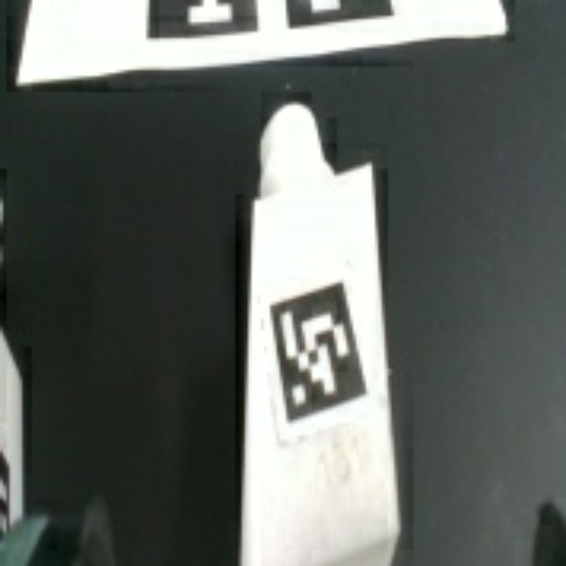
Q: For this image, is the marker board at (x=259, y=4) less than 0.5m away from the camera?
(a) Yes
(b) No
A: a
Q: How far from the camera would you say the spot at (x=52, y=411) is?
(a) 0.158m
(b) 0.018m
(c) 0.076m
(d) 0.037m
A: a
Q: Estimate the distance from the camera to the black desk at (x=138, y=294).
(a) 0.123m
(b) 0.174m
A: b
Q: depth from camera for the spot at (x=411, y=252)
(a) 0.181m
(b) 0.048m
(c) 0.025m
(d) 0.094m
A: a
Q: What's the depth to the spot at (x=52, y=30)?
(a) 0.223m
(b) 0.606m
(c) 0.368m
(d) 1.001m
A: a
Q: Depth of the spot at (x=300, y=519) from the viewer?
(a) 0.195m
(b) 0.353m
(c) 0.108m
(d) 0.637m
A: c
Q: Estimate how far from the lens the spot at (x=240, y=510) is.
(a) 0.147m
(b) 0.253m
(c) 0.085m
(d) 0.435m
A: a
